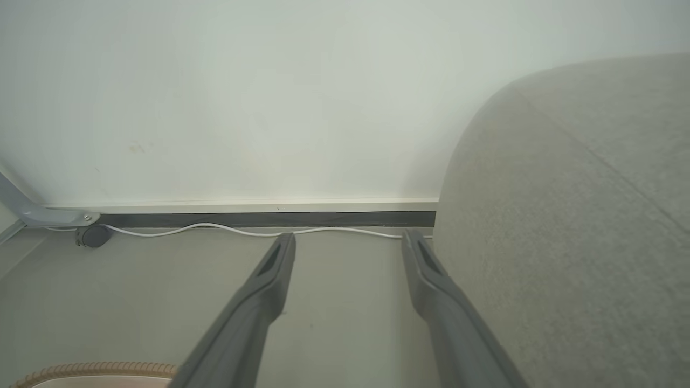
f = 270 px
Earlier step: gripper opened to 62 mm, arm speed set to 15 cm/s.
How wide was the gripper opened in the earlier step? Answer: 62 mm
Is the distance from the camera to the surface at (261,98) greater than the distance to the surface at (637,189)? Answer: Yes.
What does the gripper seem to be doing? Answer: Possibly reaching toward the white cable
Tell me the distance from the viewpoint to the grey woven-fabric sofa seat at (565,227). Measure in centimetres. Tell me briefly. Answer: Somewhere near 13.3 cm.
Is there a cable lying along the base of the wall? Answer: Yes, there is.
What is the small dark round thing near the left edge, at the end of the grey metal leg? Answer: It looks like a caster wheel.
